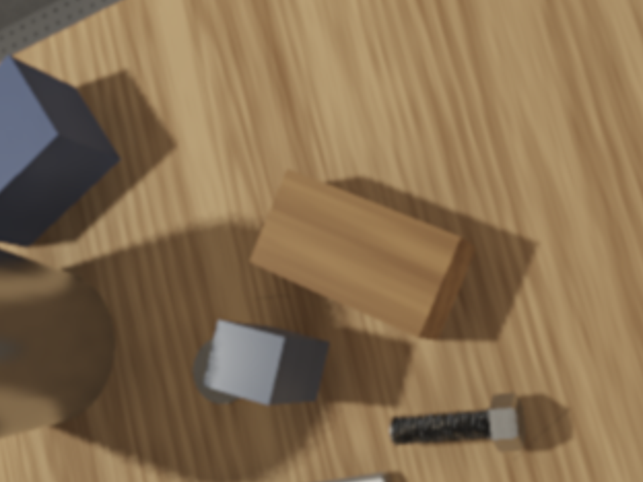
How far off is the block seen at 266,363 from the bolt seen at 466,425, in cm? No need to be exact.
7 centimetres.
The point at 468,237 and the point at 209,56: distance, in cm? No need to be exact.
13 centimetres.
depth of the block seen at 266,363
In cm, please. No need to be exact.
24 centimetres.
